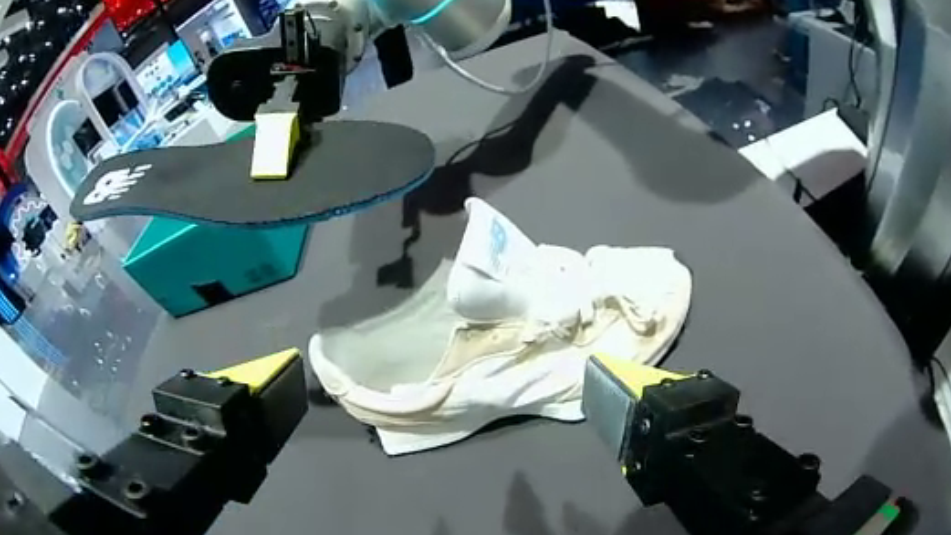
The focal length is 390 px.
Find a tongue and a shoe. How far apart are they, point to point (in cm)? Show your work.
Tongue: pixel (484, 289), depth ≈ 20.2 cm
Shoe: pixel (497, 338), depth ≈ 22.0 cm
Offset in the image plane ≈ 3.5 cm
Depth offset = 22.0 - 20.2 = 1.8 cm
Distance = √(offset in the image plane² + depth offset²) = √(3.5² + 1.8²) = 3.9 cm
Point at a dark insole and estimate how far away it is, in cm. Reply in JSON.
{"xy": [355, 165], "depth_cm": 20.6}
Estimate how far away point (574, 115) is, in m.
0.567
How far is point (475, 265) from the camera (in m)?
0.195
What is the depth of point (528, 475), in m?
0.232
